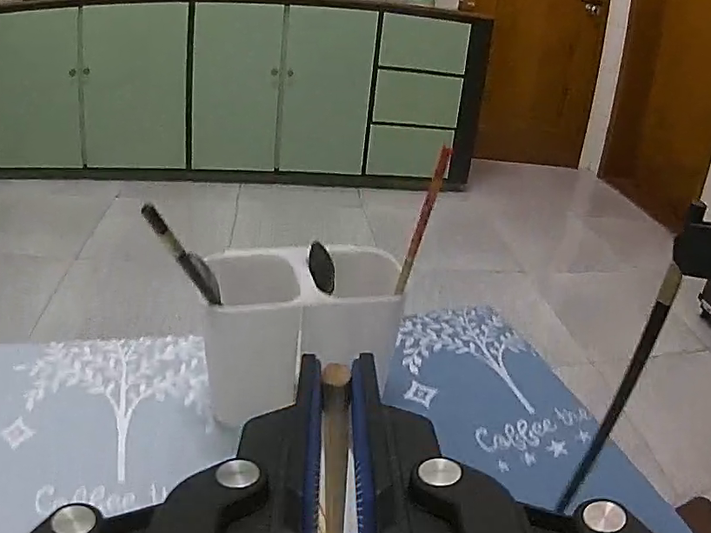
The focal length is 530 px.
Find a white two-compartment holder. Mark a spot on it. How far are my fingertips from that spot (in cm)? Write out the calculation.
Where the fingertips would meet: at (333, 370), depth ≈ 13.1 cm
White two-compartment holder: at (274, 316), depth ≈ 34.7 cm
Ahead = object depth − fingertip depth = 34.7 − 13.1 = 21.6 cm
Right of the fingertips ≈ -3.9 cm
Down from the fingertips ≈ 2.2 cm
Straight-line distance = √(ahead² + right² + down²) = √(21.6² + (-3.9)² + 2.2²) = 22.1 cm
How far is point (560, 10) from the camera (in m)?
2.511
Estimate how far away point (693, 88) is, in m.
2.119
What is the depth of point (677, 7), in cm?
217.5
